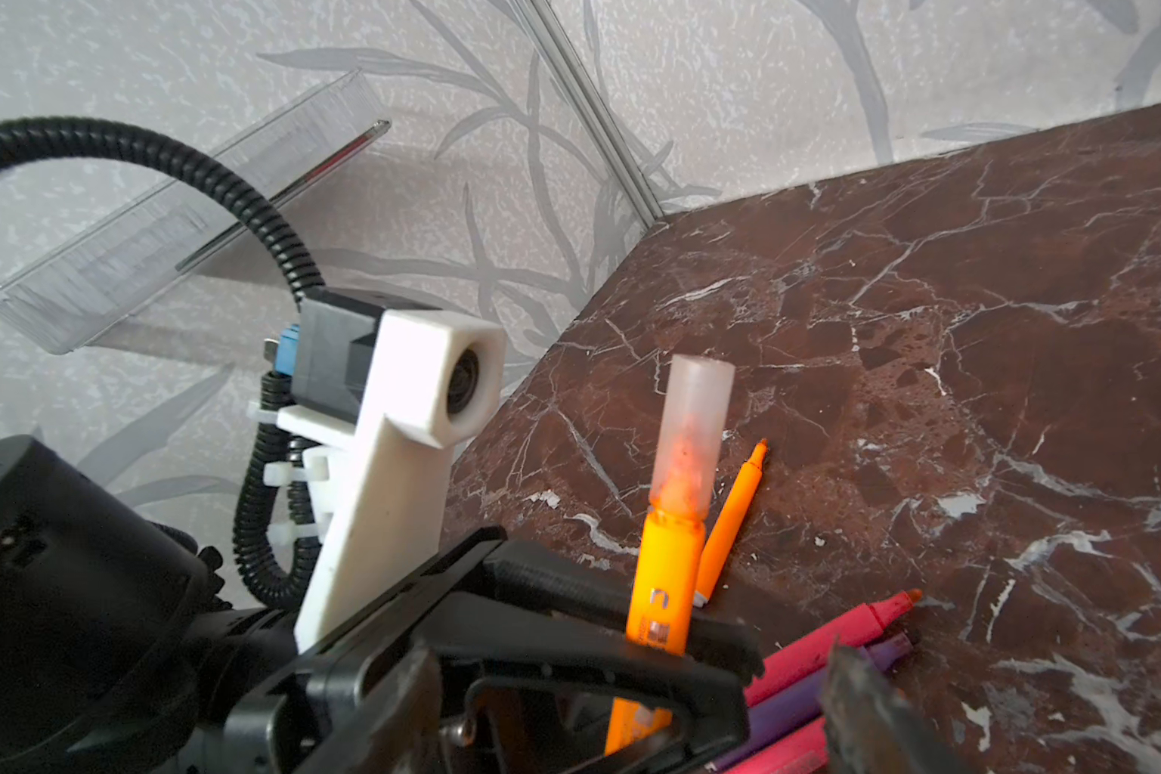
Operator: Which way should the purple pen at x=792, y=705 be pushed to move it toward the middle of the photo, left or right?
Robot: Left
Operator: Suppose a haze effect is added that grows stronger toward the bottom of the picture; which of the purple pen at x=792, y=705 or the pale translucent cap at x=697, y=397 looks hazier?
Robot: The purple pen
